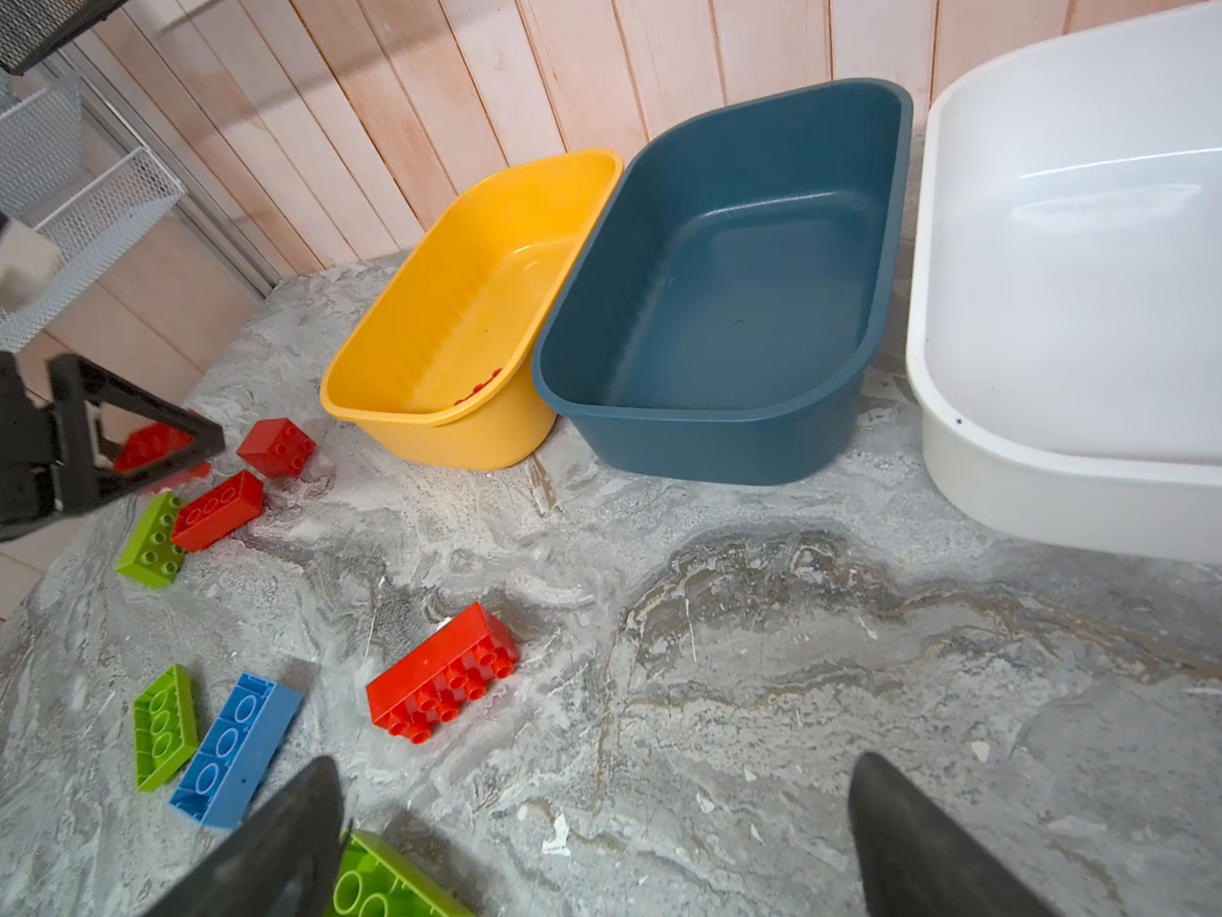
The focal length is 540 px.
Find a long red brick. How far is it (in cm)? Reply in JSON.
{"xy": [443, 671], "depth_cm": 25.2}
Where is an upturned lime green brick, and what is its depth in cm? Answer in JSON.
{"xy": [392, 910], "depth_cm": 21.0}
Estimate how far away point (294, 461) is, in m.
0.441
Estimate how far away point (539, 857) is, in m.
0.221
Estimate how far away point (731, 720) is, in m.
0.221
